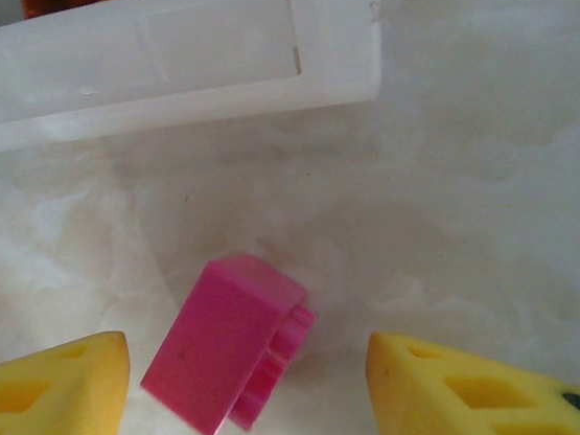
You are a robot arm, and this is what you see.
**Question:** How far do the arm's fingertips sit from the magenta lego @ (x=225, y=350)?
Options: 24 millimeters | 12 millimeters
**Answer:** 12 millimeters

**Question:** Does the ray from the fingers go within 37 millimeters of the white bin @ (x=152, y=63)?
Options: No | Yes
**Answer:** No

**Question:** how far forward along the tool axis is the white bin @ (x=152, y=63) relative to the finger tips
(Unit: millimeters)
**Answer:** 20 millimeters.

